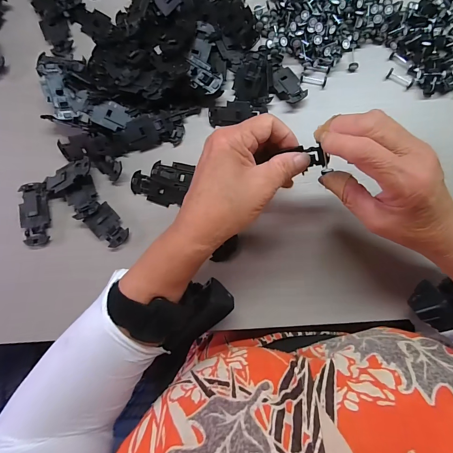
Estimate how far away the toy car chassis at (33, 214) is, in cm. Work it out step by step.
Opposite edges: (31, 183), (38, 247)
Actual size ≈ 6.8 cm
Apparent size = √((38 - 31)² + (247 - 183)²) = 64 px
Focal length ≈ 290 px
Depth = focal length × actual size / apparent size = 290 × 6.8 / 64 = 30.8 cm
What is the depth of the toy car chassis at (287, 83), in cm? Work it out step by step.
Opposite edges: (272, 68), (301, 101)
Actual size ≈ 5.0 cm
Apparent size = √((301 - 272)² + (101 - 68)²) = 44 px
Depth = focal length × actual size / apparent size = 290 × 5.0 / 44 = 33.0 cm
